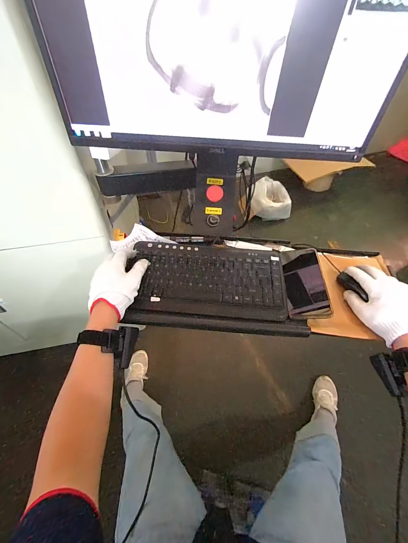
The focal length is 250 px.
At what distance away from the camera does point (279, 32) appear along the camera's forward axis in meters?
0.342

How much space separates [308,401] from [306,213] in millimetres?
1462

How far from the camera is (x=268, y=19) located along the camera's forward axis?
1.090 ft

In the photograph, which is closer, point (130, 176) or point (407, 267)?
point (130, 176)

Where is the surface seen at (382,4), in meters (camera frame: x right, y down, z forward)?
(0.234, -0.351, 0.321)

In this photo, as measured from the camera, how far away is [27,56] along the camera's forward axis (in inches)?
16.25

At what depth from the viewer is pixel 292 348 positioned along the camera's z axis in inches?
47.13

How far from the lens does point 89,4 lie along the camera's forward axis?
0.330 metres

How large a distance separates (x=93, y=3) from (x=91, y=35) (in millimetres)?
34

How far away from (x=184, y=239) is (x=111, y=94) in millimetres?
291

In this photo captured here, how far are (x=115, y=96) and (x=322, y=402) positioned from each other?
4.033 feet

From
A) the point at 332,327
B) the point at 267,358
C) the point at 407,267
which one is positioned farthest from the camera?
the point at 407,267

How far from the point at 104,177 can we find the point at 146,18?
14.01 inches

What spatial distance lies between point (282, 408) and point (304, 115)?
116.5 centimetres

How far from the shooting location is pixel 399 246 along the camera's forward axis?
1798 mm

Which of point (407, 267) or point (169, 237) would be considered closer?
point (169, 237)

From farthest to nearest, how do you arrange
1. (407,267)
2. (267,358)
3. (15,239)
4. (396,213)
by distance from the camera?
(396,213), (407,267), (267,358), (15,239)

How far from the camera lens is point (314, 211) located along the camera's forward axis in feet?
6.672

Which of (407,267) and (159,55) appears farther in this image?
(407,267)

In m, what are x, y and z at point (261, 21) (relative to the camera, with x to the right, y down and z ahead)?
(0.079, -0.342, 0.334)

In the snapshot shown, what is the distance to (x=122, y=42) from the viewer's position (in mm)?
358

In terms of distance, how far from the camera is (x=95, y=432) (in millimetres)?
320

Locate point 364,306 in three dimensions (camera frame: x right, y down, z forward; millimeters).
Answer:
(294, 65, 448)
